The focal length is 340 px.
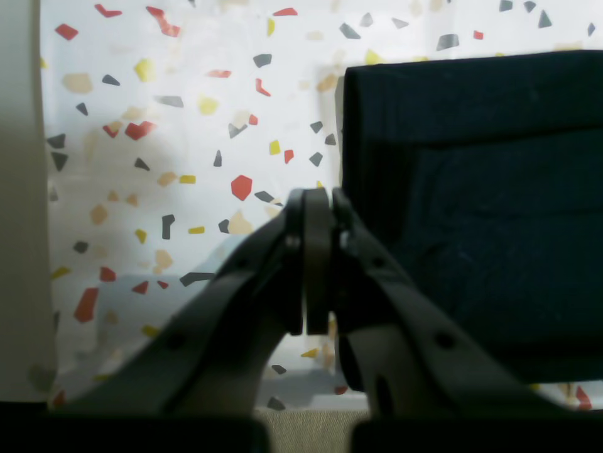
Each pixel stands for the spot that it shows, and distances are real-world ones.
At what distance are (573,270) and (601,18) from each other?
0.482ft

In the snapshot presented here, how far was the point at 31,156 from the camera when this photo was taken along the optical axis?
0.640ft

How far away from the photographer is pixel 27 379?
208 millimetres

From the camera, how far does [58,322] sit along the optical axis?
0.650 feet

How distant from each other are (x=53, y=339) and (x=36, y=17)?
180 millimetres

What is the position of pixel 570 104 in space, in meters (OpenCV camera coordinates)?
(0.153, -0.069, 0.187)

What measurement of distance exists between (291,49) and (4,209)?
7.33 inches

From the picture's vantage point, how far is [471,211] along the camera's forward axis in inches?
7.67

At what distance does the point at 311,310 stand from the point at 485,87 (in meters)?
0.168

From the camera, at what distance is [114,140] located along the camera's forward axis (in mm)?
194

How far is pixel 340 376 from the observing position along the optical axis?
0.679ft

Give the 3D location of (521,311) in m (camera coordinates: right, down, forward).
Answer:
(0.134, 0.051, 0.201)

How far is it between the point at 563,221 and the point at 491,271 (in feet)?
0.167

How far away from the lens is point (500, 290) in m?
0.200

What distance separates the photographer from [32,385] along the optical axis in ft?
0.683

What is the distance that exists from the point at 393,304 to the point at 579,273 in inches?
7.69

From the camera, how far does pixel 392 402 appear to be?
0.075 metres

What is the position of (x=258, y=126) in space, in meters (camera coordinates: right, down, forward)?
(-0.025, -0.058, 0.199)
